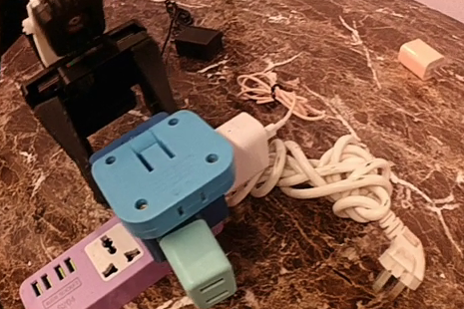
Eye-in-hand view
Would a 3 centimeters gap between the fingers be too small for the black adapter?
Options: No | Yes
=> Yes
From the camera's point of view, does the teal plug need to move closer or farther to get to the black adapter?
Options: closer | farther
=> farther
If the robot picked up the teal plug, which way would it have to carry it in the image to reach the black adapter, down or up?
Options: up | down
=> up
